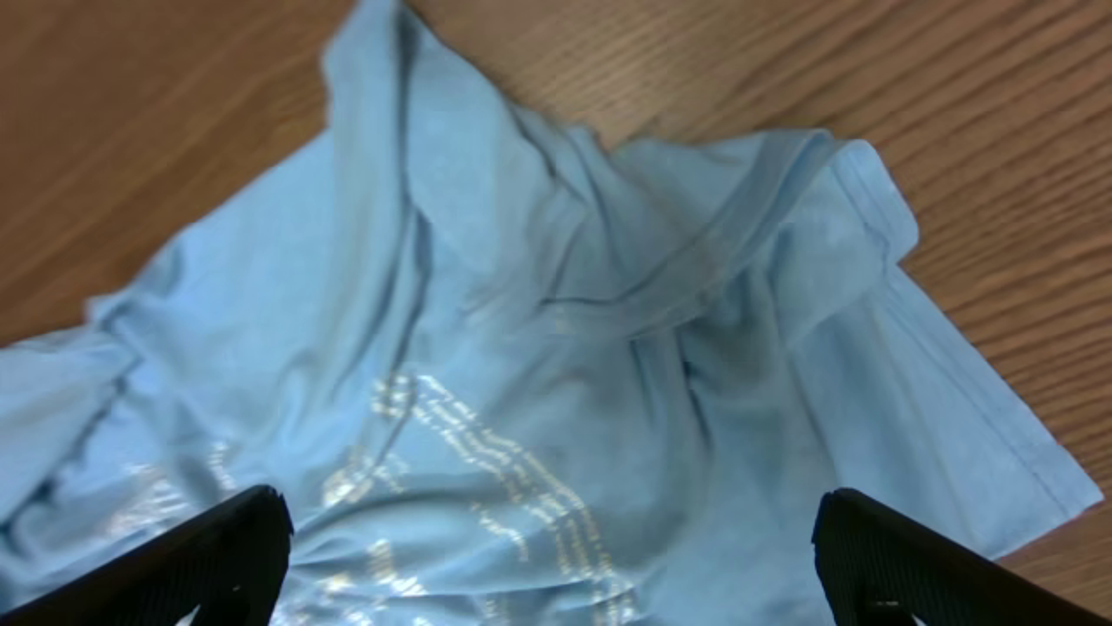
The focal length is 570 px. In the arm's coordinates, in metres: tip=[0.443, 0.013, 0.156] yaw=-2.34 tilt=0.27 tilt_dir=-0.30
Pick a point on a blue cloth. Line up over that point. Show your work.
Blue cloth: at (553, 353)
Going straight down, the gripper lands at: (597, 323)
Error right in the picture ≈ -0.020 m
Error up in the picture ≈ -0.015 m
Picture right, in the arm's axes = (cos(yaw), sin(yaw)) = (cos(-2.34), sin(-2.34)) = (-0.696, -0.718)
Picture up, in the arm's axes = (-sin(yaw), cos(yaw)) = (0.718, -0.696)
Move = error right × picture right + error up × picture up = -0.020 × (-0.696, -0.718) + (-0.015) × (0.718, -0.696) = (0.003, 0.025) m
Target = tip + move = (0.443, 0.013) + (0.003, 0.025) = (0.446, 0.038) m
Length of the move = √(0.003² + 0.025²) = 0.025 m
Lined up before moving (within 0.02 m)? 0.025 ≥ 0.02, so no
